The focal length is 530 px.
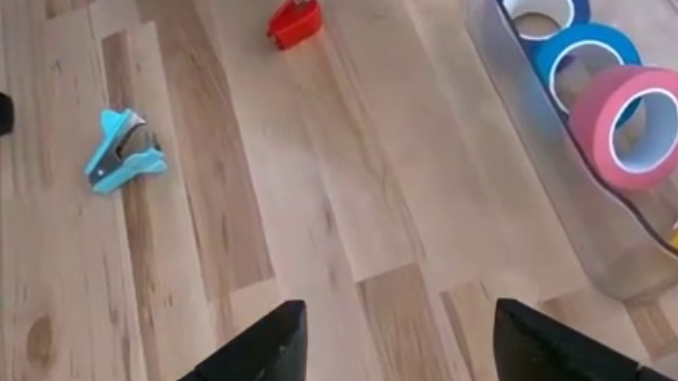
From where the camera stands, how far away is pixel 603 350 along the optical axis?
7.8 centimetres

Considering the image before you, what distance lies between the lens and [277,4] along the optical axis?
408 millimetres

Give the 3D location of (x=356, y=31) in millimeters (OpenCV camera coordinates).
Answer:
(12, -111, 384)

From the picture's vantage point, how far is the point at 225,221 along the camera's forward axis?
0.341m

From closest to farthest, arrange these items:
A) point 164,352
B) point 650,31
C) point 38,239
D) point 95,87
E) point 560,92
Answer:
point 560,92, point 164,352, point 650,31, point 38,239, point 95,87

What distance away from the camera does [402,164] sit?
13.15 inches

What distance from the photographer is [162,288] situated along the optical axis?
32.9cm

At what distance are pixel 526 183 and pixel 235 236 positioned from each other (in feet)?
0.590

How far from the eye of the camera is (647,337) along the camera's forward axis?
0.265 meters

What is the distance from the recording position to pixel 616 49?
0.938ft

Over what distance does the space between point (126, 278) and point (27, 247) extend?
8.1 cm

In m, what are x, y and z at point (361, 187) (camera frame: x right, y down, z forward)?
(0.014, -0.002, 0.333)

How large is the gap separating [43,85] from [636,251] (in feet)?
1.397

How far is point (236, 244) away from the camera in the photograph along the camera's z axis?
33.2 cm

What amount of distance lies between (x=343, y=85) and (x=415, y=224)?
0.112 metres

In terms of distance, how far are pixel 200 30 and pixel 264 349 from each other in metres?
0.372

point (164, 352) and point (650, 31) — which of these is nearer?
point (164, 352)

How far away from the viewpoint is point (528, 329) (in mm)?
87

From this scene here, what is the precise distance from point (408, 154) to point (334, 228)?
0.215ft

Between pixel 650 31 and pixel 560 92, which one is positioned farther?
pixel 650 31

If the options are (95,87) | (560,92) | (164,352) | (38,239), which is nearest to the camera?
(560,92)

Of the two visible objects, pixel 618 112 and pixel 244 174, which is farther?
pixel 244 174

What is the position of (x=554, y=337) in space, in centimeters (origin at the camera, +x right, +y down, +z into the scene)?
(3.5, 2.4, 8.3)
